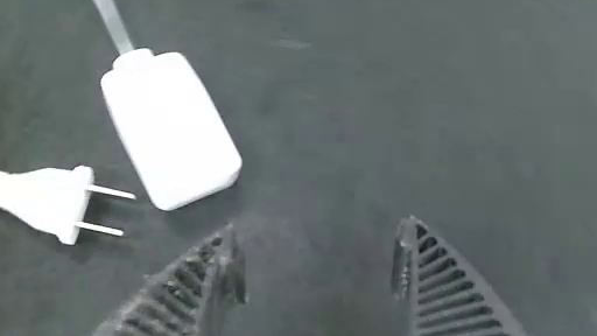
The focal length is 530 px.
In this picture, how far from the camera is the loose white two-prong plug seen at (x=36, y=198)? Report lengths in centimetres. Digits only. 16.7
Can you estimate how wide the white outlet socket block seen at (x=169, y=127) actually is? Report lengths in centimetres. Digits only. 3.3
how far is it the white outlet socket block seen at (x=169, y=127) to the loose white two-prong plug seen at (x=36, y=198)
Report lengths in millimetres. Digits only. 47
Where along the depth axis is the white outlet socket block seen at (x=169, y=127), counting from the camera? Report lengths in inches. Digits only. 6.9
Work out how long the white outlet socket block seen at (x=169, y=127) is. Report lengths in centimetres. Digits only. 5.6
